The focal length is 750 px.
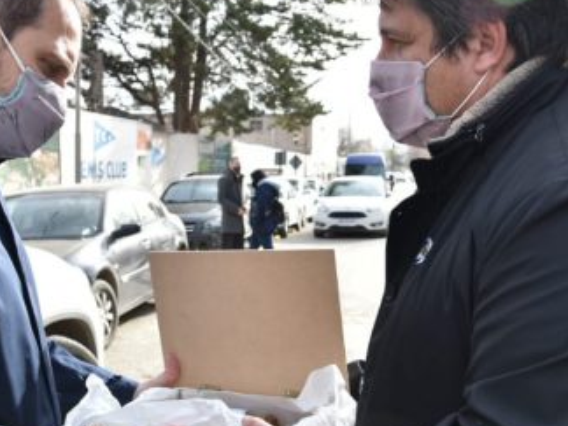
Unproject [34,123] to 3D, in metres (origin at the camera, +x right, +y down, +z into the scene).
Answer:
(-0.56, -0.20, 1.67)

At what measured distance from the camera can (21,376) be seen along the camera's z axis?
1391 millimetres

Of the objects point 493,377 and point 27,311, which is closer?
point 493,377

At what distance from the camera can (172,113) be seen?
32474mm

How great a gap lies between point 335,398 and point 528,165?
83 centimetres

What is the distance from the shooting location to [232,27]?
95.3 feet

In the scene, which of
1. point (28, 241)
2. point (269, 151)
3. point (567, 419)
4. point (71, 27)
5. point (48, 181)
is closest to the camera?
point (567, 419)

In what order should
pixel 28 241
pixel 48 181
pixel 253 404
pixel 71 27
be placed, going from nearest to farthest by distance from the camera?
pixel 71 27, pixel 253 404, pixel 28 241, pixel 48 181

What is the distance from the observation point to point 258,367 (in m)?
1.95

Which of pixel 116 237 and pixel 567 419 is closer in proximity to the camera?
pixel 567 419

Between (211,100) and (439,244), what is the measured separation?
3019cm

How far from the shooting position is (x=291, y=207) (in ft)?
73.8

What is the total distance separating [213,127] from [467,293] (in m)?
29.9

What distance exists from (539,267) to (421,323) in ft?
0.85

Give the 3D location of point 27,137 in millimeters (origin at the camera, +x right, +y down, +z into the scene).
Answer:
(-574, -168, 1667)

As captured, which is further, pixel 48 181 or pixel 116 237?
pixel 48 181

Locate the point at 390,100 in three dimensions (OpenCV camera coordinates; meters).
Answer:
(0.23, -0.24, 1.67)

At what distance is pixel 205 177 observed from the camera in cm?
1691

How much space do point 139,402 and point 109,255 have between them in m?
6.45

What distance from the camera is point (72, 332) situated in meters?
4.64

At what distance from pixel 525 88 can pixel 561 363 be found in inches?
20.5

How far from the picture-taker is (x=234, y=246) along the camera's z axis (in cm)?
1258

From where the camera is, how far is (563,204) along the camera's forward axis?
44.5 inches
